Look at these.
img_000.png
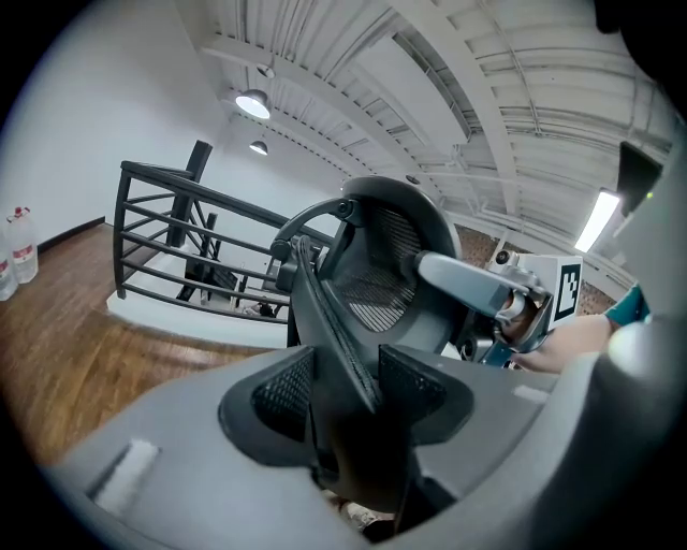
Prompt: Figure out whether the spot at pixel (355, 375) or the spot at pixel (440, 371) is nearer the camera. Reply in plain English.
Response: The spot at pixel (440, 371) is nearer the lens.

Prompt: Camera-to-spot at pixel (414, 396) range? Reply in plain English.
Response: Roughly 0.063 m from the viewpoint.

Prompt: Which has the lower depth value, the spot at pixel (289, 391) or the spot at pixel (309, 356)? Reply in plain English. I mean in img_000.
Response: the spot at pixel (289, 391)

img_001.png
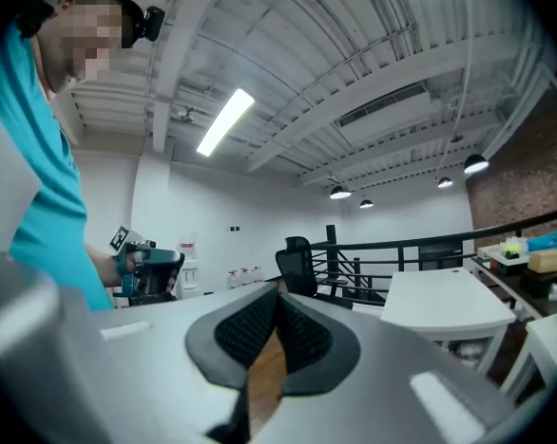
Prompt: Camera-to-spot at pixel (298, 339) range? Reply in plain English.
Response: Estimated at 0.084 m.

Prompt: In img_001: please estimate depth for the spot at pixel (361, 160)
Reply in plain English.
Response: It's roughly 3.237 m from the lens.

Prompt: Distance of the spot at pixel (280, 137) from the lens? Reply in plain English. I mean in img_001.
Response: Close to 2.615 m.

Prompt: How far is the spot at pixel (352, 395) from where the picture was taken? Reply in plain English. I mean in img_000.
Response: 0.075 m.

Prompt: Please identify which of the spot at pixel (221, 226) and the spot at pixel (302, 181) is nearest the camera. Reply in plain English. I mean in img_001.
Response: It looks like the spot at pixel (221, 226) is nearer.

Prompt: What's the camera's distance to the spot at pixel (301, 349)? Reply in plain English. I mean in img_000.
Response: It's 0.086 m away.

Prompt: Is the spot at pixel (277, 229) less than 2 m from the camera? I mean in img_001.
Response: No.

